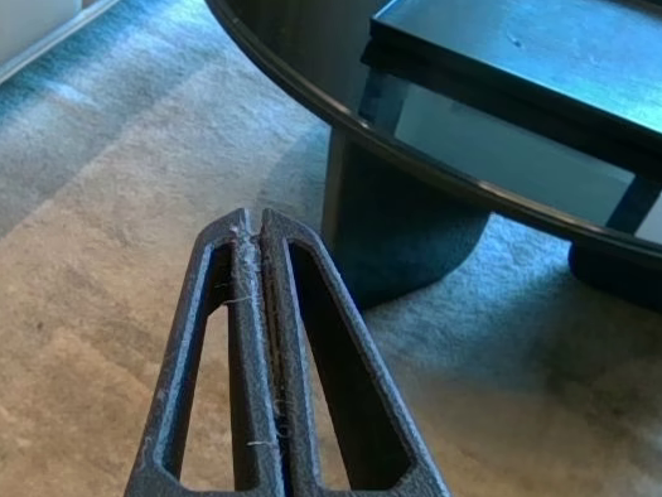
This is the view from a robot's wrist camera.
How far is pixel <153, 237> from where the picture was taken?
a. 170.0 cm b. 113.3 cm c. 255.0 cm d. 382.6 cm
b
delta depth pixel <187, 47> vs pixel <554, 22>?
a. 147.6 cm b. 31.2 cm c. 14.3 cm d. 67.8 cm
d
Please determine whether pixel <469, 155> is closer to the camera than pixel <76, 42>.
a. Yes b. No
a
In this picture, how far from the camera is pixel <639, 51>?
a. 79.3 cm b. 19.6 cm c. 39.4 cm
a
camera to pixel <465, 394> distance pls
a. 104.1 cm b. 169.4 cm
a
So how far is pixel <639, 51> from pixel <554, 22>?
a. 1.4 cm b. 4.3 cm c. 2.4 cm d. 7.7 cm
d
